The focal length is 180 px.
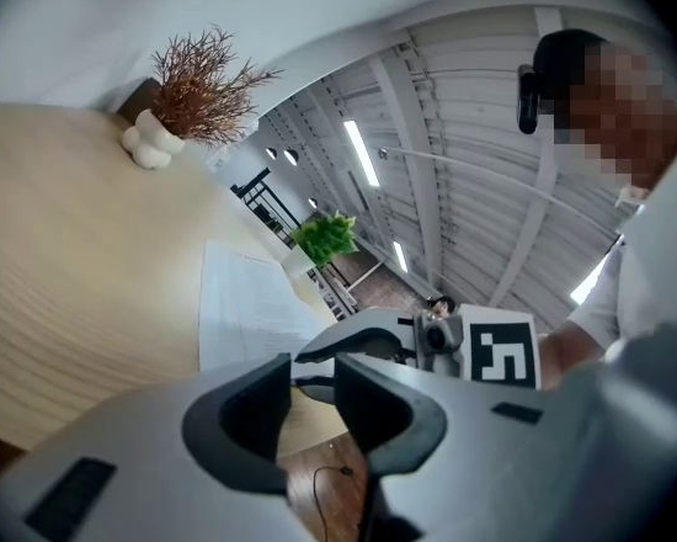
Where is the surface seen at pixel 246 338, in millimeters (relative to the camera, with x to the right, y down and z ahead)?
(-100, 76, 186)

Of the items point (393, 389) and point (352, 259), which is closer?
point (393, 389)

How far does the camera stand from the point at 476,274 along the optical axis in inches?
124.47

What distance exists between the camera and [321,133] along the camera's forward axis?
387.7 cm

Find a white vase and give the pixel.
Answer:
(152, 143)

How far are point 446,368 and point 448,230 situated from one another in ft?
11.89

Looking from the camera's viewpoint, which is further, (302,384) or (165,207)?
(165,207)

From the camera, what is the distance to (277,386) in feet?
0.29

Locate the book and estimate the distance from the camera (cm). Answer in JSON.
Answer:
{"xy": [238, 307], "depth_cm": 21.5}

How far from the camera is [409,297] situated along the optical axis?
14.248 ft

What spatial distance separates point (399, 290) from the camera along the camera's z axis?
4.43 metres

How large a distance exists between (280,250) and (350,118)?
3409 mm

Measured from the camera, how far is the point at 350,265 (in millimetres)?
4673

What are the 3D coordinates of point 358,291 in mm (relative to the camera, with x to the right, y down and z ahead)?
(500, 500, 4563)

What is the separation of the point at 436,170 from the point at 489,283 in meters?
2.24

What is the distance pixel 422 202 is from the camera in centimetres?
267.6

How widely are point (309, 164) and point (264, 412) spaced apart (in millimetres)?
5565

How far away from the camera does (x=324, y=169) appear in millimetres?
4514

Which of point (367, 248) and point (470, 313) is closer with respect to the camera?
point (470, 313)
